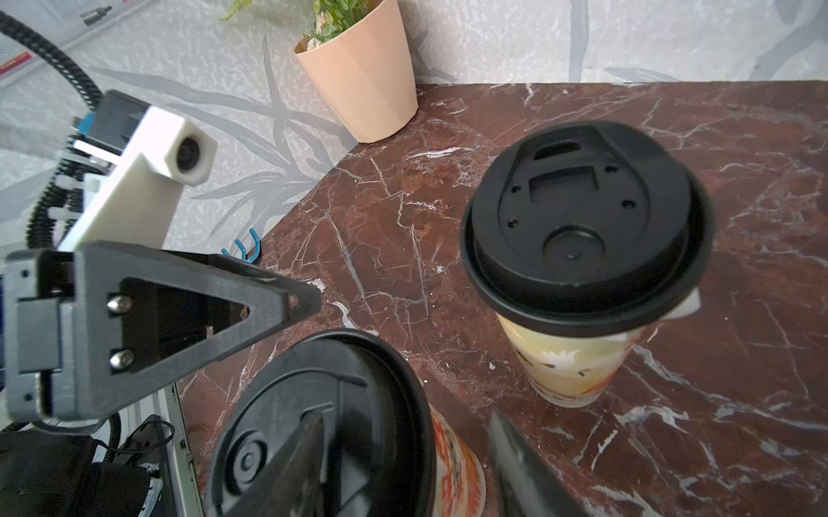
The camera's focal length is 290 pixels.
fingertip-to-black lid distance	9.0 cm
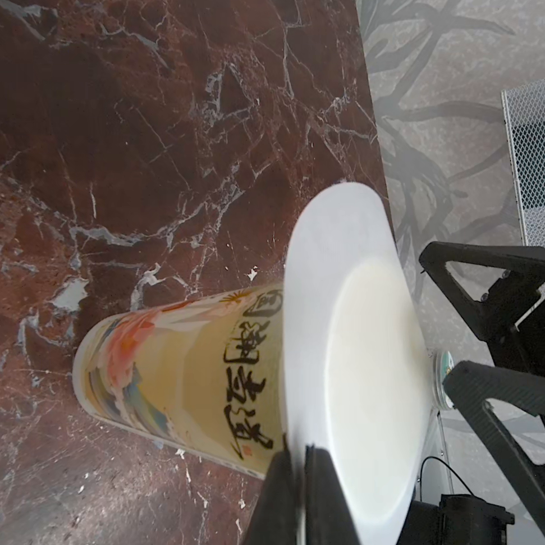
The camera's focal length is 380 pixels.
fingertip-to-leak-proof paper @ (349, 327) distance	4.2 cm
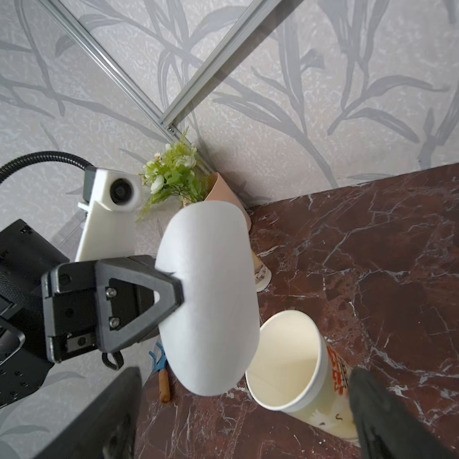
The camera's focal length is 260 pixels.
fingertip-to-disc @ (209, 297) distance	7.4 cm
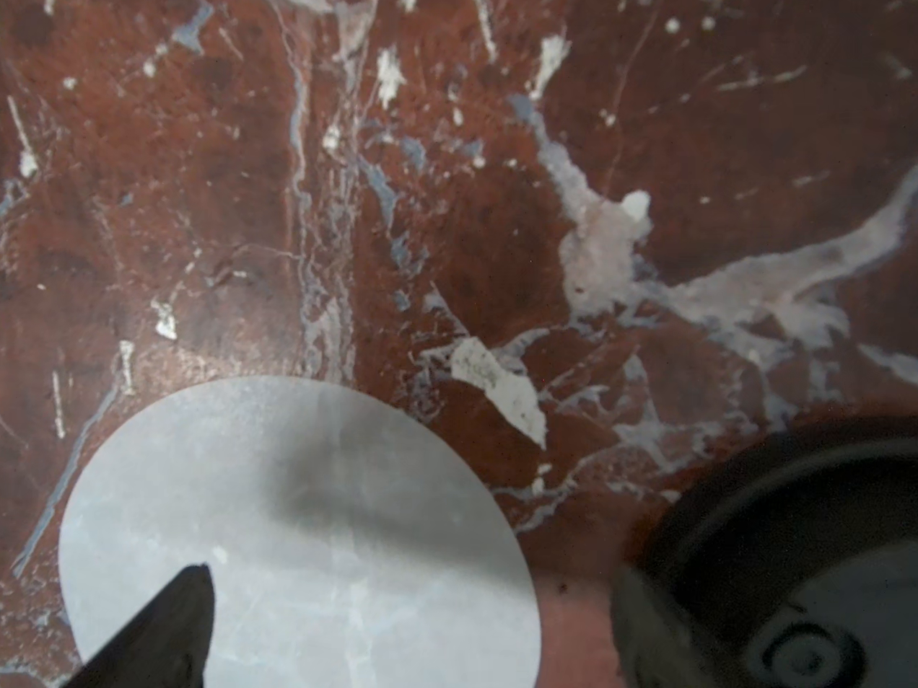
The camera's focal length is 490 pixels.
fingertip-to-loose black lid @ (892, 585) distance	8.2 cm
